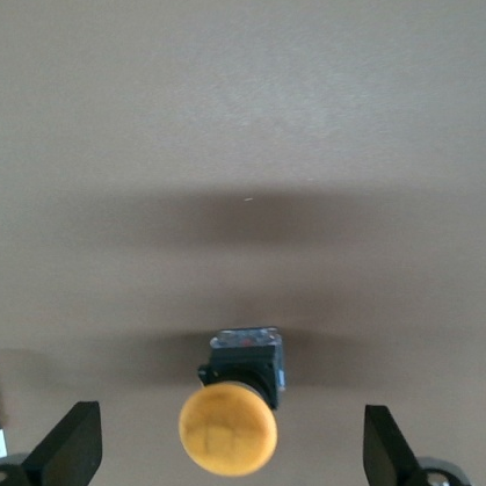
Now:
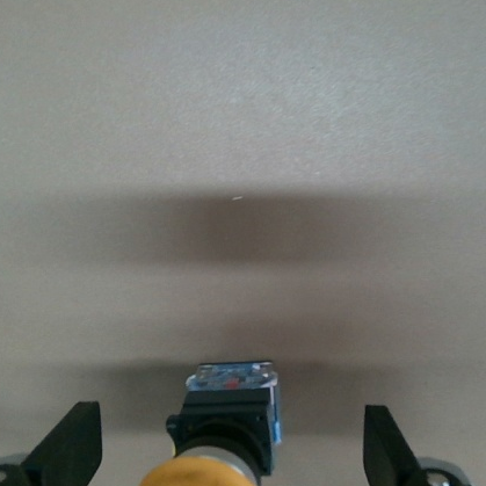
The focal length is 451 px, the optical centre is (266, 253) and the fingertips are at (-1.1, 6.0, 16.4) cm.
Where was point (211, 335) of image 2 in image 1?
[230, 306]
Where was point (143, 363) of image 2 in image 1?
[176, 329]
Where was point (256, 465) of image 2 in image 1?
[267, 397]
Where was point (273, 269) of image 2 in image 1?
[277, 254]
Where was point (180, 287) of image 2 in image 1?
[204, 269]
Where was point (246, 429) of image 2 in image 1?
[258, 372]
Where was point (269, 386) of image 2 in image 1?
[275, 344]
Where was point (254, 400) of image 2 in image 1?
[263, 354]
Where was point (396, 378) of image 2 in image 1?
[374, 339]
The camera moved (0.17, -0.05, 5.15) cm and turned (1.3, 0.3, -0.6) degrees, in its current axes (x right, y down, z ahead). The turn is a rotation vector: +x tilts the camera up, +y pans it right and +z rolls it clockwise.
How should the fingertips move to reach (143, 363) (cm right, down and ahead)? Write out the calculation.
Same point in image 1: (176, 329)
Lens distortion: small
Without the rotation = (176, 329) rotated by (-1.3, -0.3, 0.6) degrees = (172, 339)
Shift in x = 172 − 143 = 29 px
Pixels from centre = 172 − 266 = -94 px
Depth = (focal length × move right − pixels from centre × move ahead) ÷ shift = (451 × 0.17 − (-94) × 5.15) ÷ 29 = (76.67 − (-484.1)) ÷ 29 = 560.77 ÷ 29 = 19.3 cm
Right of the camera = (x − centre x) × depth ÷ focal length = (143 − 266) × 19.3 ÷ 451 = -5.3 cm
Down from the camera = (y − centre y) × depth ÷ focal length = (363 − 253) × 19.3 ÷ 451 = 4.7 cm
From the fingertips = (right, down, depth) − fingertips = (-5.3, 4.7, 19.3) − (-1.1, 6.0, 16.4) = (-4.2, -1.3, 2.9) cm
Between the fingers? no
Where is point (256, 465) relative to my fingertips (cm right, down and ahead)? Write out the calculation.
Same point in image 1: (267, 397)
Lens distortion: small
Without the rotation = (267, 397) rotated by (-1.3, -0.3, 0.6) degrees = (263, 408)
Shift in y = 408 − 465 = -57 px
Pixels from centre = 408 − 253 = 155 px
Depth = (focal length × move down − pixels from centre × move ahead) ÷ shift = (451 × (-0.05) − 155 × 5.15) ÷ (-57) = (-22.55 − 798.25) ÷ (-57) = -820.8 ÷ (-57) = 14.4 cm
Right of the camera = (x − centre x) × depth ÷ focal length = (256 − 266) × 14.4 ÷ 451 = -0.3 cm
Down from the camera = (y − centre y) × depth ÷ focal length = (465 − 253) × 14.4 ÷ 451 = 6.8 cm
From the fingertips = (right, down, depth) − fingertips = (-0.3, 6.8, 14.4) − (-1.1, 6.0, 16.4) = (0.8, 0.8, -2.0) cm
Between the fingers? yes
